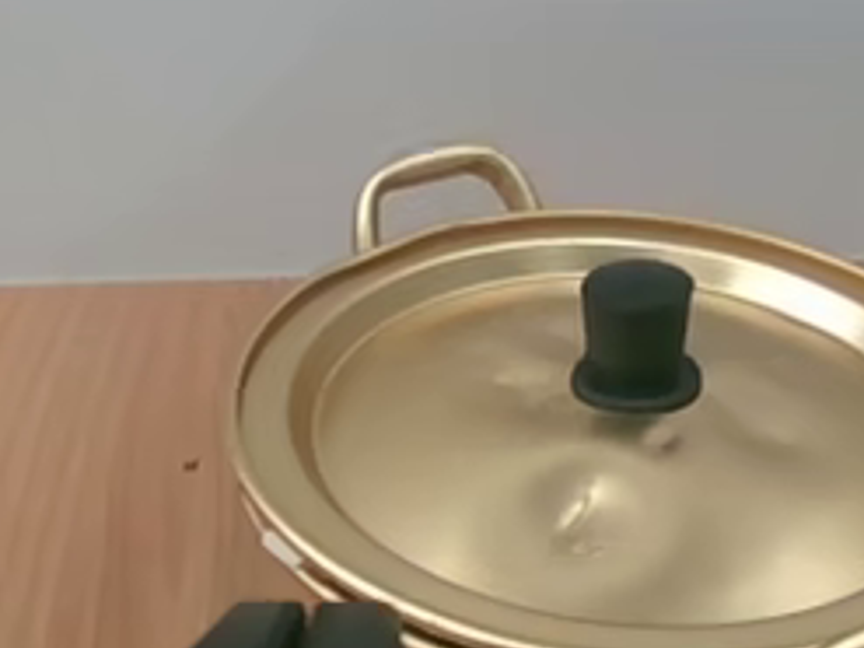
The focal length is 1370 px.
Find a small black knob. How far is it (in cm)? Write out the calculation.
Position in the image: (631, 373)
Opposite edges: (636, 260), (636, 411)
Span in pixels = 411 − 260 = 151 px
Real span ≈ 3.1 cm
Depth = focal length × real span ÷ span in pixels = 1370 × 3.1 ÷ 151 = 28.1 cm
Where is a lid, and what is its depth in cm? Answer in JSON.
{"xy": [599, 443], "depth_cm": 27.4}
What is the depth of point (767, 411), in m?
0.29
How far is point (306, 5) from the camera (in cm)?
45.5
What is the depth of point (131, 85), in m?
0.47
